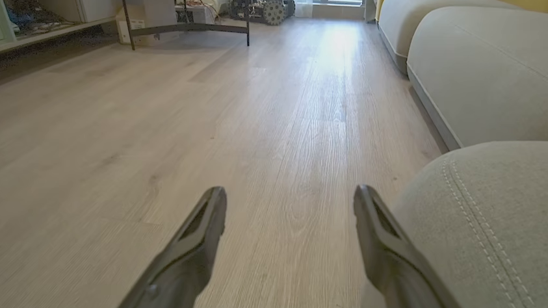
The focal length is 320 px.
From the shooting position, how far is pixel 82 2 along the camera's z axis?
1759 millimetres

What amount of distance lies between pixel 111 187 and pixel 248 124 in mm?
473

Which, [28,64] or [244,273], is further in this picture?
[28,64]

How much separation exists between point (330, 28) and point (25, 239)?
8.554 ft

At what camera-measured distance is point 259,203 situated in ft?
2.460

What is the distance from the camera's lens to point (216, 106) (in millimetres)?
1245

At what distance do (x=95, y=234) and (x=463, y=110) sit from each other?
2.835 ft

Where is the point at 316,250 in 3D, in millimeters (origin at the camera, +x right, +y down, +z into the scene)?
(83, 187, 629)

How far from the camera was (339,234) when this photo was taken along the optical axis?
2.185ft

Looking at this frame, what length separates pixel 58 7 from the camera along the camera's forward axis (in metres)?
1.786

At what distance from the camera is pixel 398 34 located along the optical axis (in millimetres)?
1530

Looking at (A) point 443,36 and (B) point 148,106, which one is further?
(B) point 148,106

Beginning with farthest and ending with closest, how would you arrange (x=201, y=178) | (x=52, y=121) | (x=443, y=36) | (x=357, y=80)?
(x=357, y=80) → (x=52, y=121) → (x=443, y=36) → (x=201, y=178)

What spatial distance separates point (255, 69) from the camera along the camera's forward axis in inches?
65.71

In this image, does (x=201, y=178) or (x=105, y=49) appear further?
(x=105, y=49)

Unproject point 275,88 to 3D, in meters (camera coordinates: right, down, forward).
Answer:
(0.006, -0.296, 1.437)

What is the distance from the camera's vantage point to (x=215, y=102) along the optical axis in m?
1.281

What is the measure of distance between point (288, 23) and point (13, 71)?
2111mm

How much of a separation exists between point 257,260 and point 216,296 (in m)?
0.099

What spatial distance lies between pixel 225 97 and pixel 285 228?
0.790 metres

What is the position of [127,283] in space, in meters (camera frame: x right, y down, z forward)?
(-0.253, 0.223, 0.569)

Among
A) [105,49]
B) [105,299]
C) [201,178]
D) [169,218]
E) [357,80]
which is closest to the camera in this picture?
[105,299]

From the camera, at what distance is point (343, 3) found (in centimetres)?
339.7
